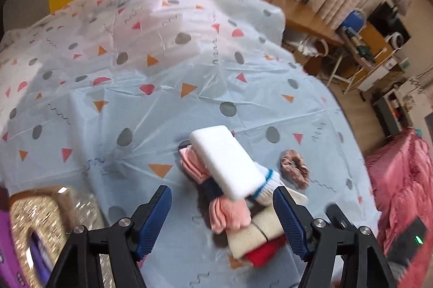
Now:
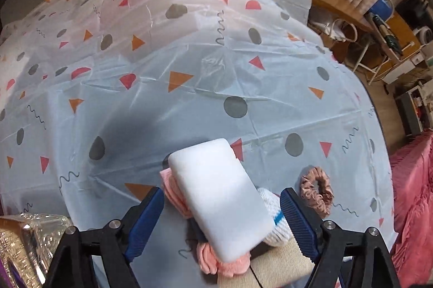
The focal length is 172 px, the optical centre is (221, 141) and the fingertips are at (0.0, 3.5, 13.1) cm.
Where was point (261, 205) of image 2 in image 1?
[255, 168]
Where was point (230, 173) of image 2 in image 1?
[232, 146]
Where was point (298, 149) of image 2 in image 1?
[276, 138]
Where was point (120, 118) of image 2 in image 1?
[143, 116]
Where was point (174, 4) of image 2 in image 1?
[181, 33]
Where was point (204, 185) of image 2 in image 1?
[217, 152]
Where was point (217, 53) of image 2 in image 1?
[213, 71]
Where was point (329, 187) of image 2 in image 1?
[304, 165]
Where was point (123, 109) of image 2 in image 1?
[145, 109]
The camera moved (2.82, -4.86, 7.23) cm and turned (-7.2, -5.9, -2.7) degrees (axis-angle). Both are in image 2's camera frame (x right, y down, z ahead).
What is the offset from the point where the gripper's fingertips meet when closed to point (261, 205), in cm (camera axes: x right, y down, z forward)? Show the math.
Match in image 1: (255, 168)
Lens distortion: too large to triangulate
Depth by eye ≈ 13.6 cm
Right of the camera ≈ 3.4 cm
Down from the camera ≈ 5.4 cm
Offset = (right, down, depth) − fingertips = (3.4, 5.4, 13.6) − (0.0, 3.5, 13.1) = (3.4, 1.9, 0.5) cm
Between the fingers? no
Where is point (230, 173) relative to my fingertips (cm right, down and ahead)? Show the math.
Match in image 1: (232, 146)
Lens distortion: small
Corrected for the turn = (232, 146) rotated by (7.2, 5.9, 2.7) degrees = (250, 125)
Disparity in y = 125 − 173 = -48 px
Pixels from centre = 125 − 141 = -16 px
Depth = (focal length × move down − pixels from centre × move ahead) / disparity = (172 × (-4.86) − (-16) × 7.23) / (-48) = (-835.92 − (-115.68)) / (-48) = -720.24 / (-48) = 15.0 cm
Right of the camera = (x − centre x) × depth / focal length = (230 − 221) × 15.0 / 172 = 0.8 cm
Down from the camera = (y − centre y) × depth / focal length = (173 − 141) × 15.0 / 172 = 2.8 cm
Offset = (right, down, depth) − fingertips = (0.8, 2.8, 15.0) − (0.0, 3.5, 13.1) = (0.8, -0.7, 1.9) cm
Between the fingers? no
